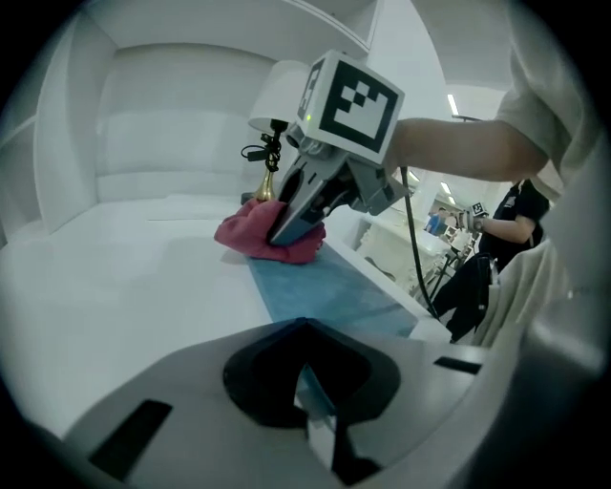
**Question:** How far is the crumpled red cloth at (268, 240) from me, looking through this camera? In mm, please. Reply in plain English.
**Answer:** Roughly 166 mm from the viewpoint.

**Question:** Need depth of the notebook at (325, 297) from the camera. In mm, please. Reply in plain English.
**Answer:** Approximately 155 mm.

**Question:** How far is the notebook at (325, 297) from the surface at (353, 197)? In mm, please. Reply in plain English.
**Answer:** Estimated: 115 mm.

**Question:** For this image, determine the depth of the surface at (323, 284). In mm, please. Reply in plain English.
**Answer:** Somewhere near 173 mm.

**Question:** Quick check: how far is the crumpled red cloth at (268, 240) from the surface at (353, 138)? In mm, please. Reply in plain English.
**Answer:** I get 130 mm.

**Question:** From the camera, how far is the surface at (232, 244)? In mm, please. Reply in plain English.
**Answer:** Somewhere near 148 mm.

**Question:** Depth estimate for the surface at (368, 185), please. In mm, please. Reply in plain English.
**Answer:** Looks like 110 mm.

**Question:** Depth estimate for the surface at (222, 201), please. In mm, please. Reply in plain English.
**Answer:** It's about 357 mm away.

